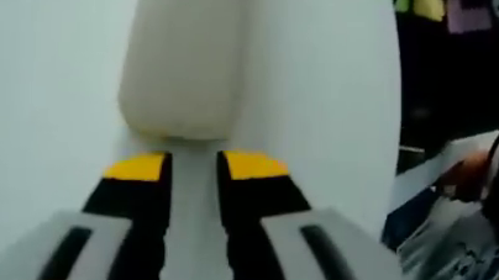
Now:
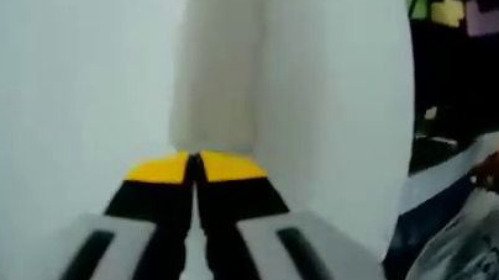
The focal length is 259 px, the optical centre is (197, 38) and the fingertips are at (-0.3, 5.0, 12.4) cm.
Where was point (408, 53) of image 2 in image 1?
[394, 44]
